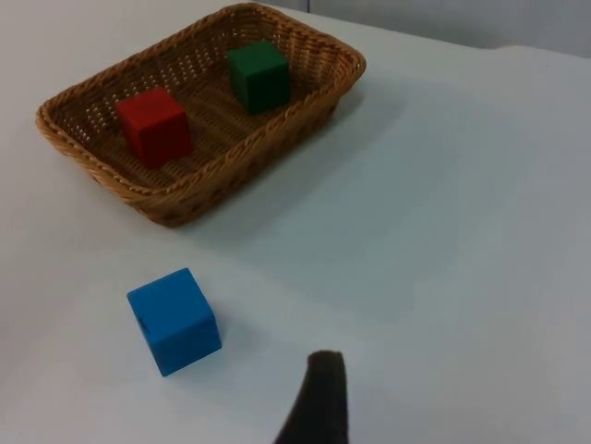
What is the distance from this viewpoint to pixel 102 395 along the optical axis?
1.353 feet

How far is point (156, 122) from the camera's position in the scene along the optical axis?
0.517 meters

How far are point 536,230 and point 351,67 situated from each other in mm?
237

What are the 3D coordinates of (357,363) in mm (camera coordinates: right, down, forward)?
(48, 95, 425)

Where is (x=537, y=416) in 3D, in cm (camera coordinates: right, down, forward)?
(17.0, 12.5, 39.7)

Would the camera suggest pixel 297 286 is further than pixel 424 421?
Yes

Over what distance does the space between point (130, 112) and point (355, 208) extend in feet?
0.745

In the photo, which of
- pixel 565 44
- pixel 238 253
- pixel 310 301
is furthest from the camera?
pixel 565 44

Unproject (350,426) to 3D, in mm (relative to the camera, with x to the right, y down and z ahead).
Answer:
(39, 132, 394)

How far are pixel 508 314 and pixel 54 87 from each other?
21.53 inches

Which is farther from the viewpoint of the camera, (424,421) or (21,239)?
(21,239)

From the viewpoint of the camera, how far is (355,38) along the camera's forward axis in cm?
71.7

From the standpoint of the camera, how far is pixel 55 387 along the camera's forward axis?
16.46 inches

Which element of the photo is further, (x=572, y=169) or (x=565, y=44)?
(x=565, y=44)

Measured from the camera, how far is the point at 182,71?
24.38 inches

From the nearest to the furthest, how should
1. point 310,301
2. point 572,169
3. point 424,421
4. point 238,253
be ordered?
point 424,421 → point 310,301 → point 238,253 → point 572,169

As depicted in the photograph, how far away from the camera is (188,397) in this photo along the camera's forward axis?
0.410m

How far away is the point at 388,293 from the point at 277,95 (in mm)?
258

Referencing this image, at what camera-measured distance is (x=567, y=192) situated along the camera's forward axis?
0.536m

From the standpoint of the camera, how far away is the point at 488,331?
441mm

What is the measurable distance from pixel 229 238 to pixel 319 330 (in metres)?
0.125

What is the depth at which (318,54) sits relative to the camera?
610mm

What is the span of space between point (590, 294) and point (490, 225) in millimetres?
99
